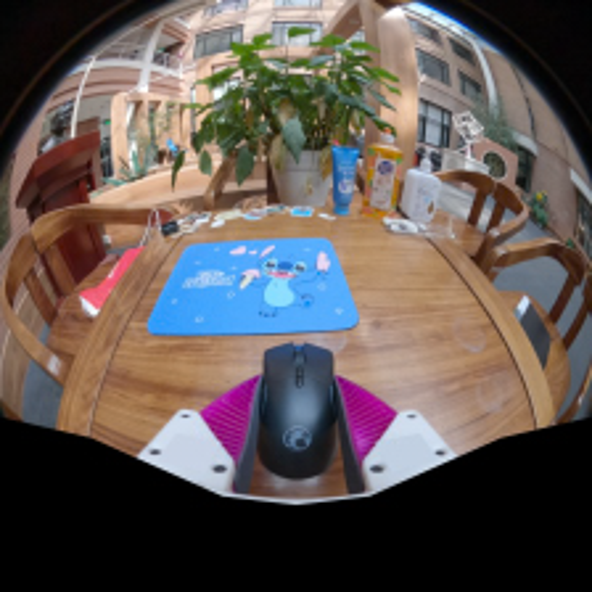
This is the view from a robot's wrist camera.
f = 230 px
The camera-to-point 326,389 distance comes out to 5.4 inches.
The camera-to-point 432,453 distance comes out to 2.5 inches.
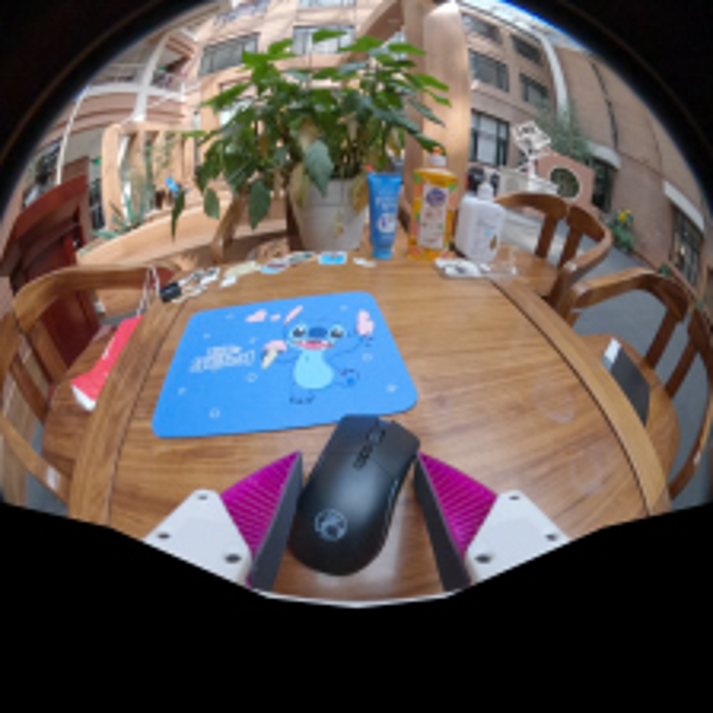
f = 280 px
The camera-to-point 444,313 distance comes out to 14.0 inches.
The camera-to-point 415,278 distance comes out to 17.0 inches.
